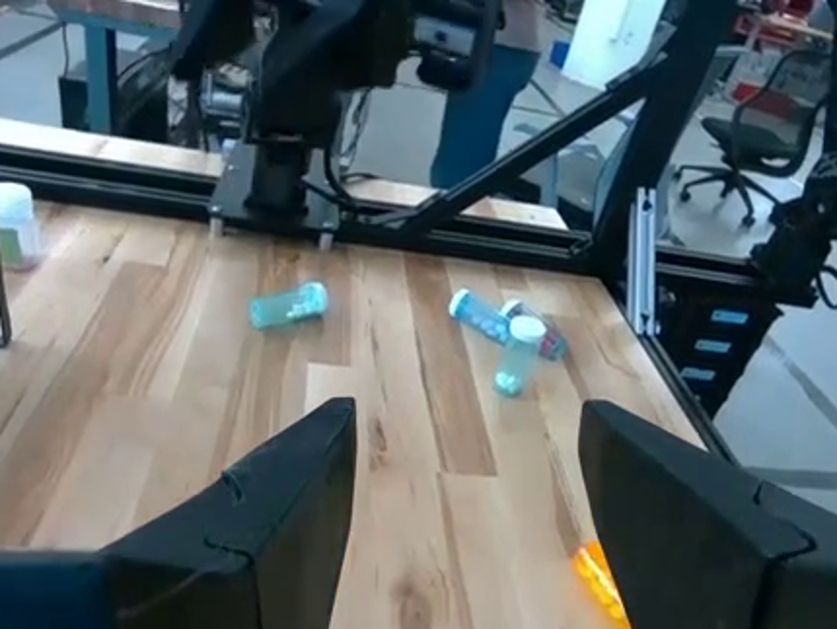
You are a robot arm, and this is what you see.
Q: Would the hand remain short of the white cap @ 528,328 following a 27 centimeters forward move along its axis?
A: yes
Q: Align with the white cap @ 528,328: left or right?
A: right
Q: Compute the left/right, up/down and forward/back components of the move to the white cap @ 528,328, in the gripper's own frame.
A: right: 6.7 centimeters, down: 11.1 centimeters, forward: 34.5 centimeters
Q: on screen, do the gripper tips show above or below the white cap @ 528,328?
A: below
